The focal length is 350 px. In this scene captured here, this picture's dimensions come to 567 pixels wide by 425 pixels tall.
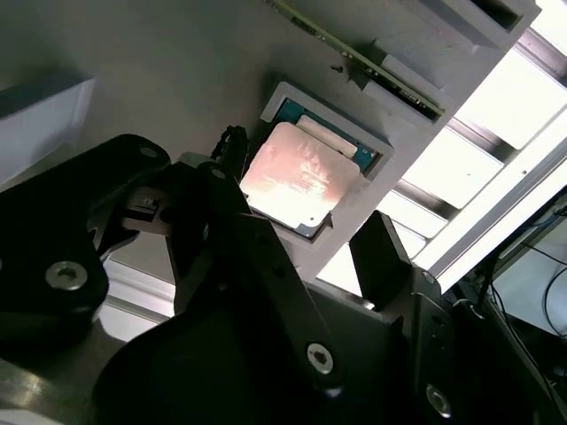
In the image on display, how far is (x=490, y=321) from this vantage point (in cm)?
10.6

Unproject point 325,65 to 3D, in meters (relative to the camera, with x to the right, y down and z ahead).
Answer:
(0.018, -0.059, 0.143)

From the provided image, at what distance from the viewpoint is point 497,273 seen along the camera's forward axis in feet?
3.777

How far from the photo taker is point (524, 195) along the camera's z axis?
18.3 centimetres

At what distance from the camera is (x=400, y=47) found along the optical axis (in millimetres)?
138

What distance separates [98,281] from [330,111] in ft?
0.353

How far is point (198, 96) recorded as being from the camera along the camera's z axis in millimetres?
150

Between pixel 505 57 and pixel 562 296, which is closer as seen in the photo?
pixel 505 57

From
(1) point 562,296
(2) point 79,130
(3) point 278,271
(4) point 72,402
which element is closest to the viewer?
(4) point 72,402

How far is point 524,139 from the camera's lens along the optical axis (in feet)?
0.549

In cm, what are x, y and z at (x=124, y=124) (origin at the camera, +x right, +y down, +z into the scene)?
(-7.1, -3.8, 15.7)

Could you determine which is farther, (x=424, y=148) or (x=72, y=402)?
(x=424, y=148)

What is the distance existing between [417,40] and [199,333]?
0.438 feet

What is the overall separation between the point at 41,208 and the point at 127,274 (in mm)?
152

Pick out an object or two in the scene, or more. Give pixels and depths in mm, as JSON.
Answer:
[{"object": "thin green board", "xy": [354, 53], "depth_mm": 124}]

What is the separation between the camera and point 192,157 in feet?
0.395

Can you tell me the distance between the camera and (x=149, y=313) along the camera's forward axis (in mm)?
233
